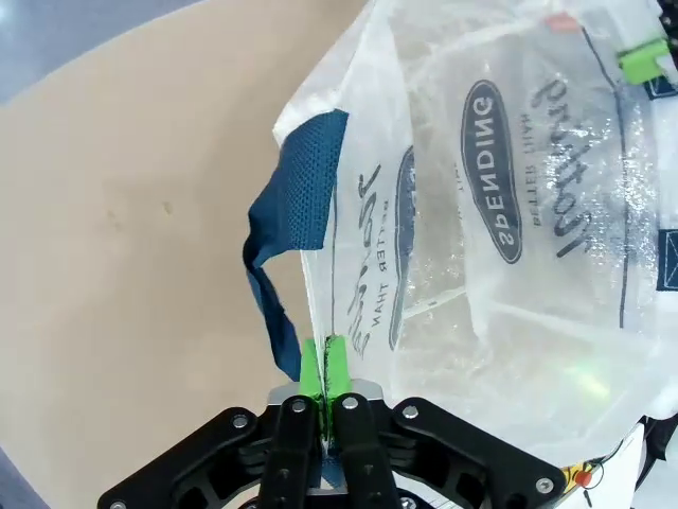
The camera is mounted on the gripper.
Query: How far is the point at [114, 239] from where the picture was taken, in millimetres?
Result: 334 millimetres
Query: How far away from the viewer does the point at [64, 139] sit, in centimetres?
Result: 30.5 centimetres
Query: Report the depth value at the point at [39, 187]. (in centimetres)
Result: 30.3 centimetres
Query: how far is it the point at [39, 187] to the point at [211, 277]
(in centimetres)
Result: 21.2 centimetres
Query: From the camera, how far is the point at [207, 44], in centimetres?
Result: 33.0 centimetres
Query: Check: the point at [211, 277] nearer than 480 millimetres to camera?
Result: yes
